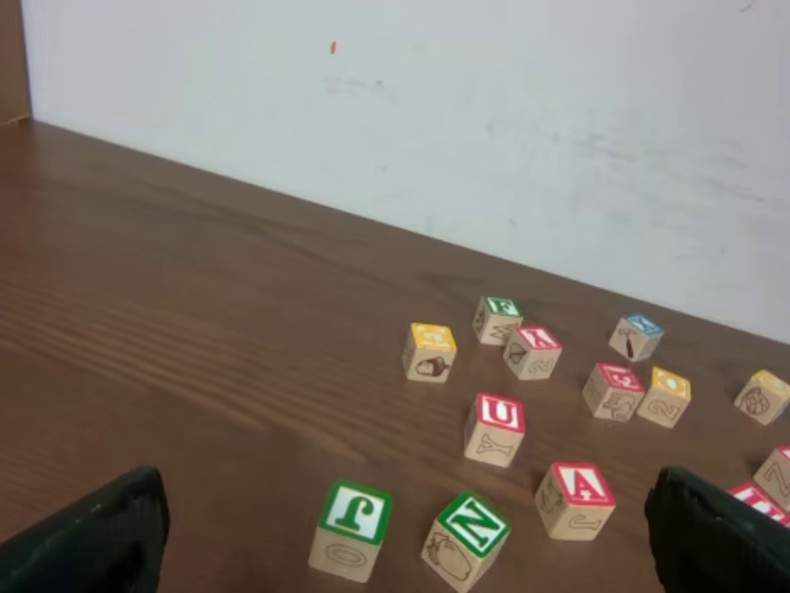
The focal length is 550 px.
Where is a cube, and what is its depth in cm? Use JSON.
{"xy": [574, 497], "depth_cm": 29.7}
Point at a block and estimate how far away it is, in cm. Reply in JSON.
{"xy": [470, 531], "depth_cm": 26.3}
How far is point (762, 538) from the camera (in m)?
0.07
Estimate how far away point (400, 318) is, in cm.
46.8
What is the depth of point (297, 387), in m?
0.36
